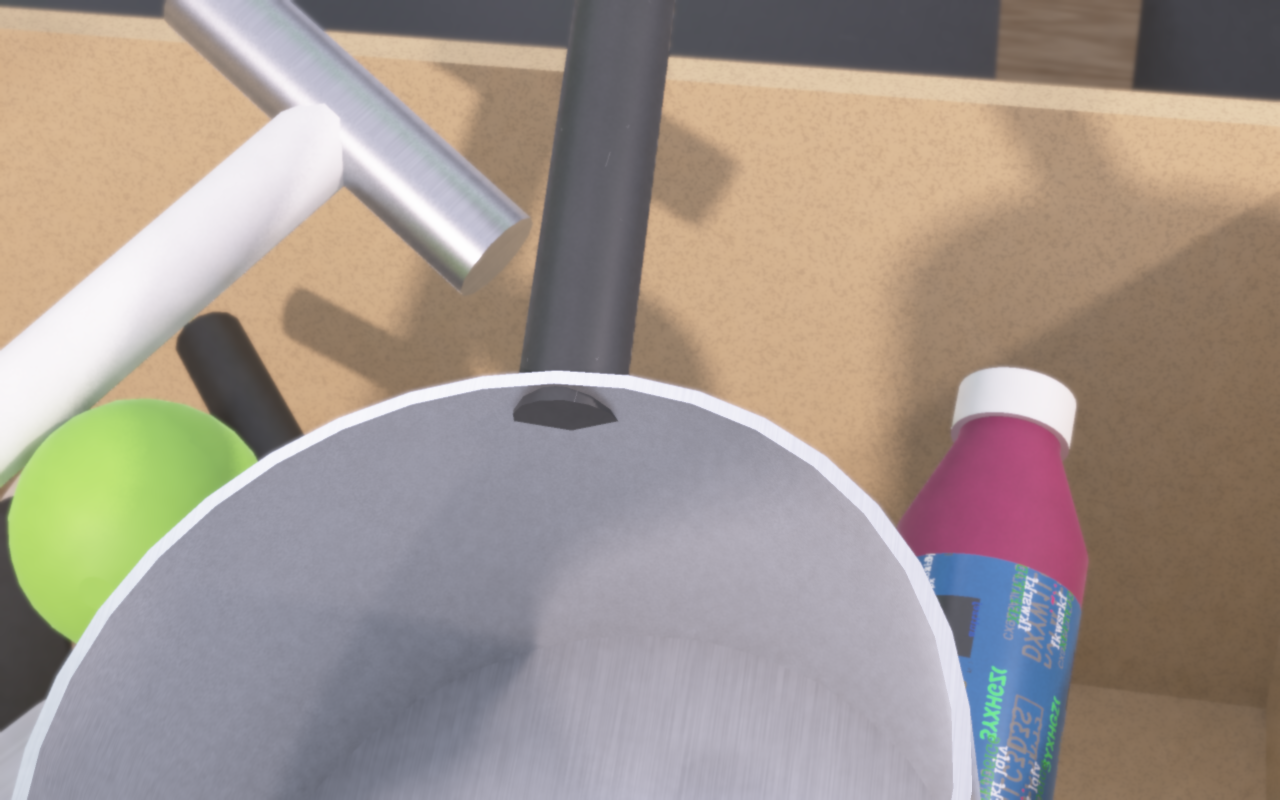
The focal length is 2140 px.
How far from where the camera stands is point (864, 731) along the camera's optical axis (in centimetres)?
45.5

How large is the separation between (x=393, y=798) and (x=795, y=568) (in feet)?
0.357

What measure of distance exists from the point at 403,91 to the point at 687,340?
0.386 ft

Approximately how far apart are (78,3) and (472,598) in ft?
7.891

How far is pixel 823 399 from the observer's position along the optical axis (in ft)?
2.216

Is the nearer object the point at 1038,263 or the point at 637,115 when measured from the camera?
the point at 637,115

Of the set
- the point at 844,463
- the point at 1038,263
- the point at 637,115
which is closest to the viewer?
the point at 637,115

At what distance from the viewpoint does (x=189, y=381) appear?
2.402 feet

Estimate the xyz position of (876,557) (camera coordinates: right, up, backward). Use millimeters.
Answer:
(43, -28, -386)

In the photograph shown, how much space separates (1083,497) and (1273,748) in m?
0.098

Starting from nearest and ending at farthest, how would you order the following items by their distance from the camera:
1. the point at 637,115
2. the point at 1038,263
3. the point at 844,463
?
the point at 637,115
the point at 1038,263
the point at 844,463

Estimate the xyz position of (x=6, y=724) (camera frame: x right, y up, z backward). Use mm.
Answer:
(-191, -98, -645)

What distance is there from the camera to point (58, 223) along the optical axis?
0.704 m

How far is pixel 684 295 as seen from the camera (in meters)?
0.664

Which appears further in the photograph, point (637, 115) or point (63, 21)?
point (63, 21)

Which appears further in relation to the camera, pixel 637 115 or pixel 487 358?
pixel 487 358

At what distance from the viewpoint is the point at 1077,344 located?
0.642 m

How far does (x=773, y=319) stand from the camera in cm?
66.2

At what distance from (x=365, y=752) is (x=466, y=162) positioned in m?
0.160

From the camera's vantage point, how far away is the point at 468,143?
649 millimetres

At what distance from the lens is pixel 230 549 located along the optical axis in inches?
16.52

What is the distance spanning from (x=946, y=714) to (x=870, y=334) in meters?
0.289

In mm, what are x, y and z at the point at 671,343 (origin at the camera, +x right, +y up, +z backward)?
(10, 18, -676)
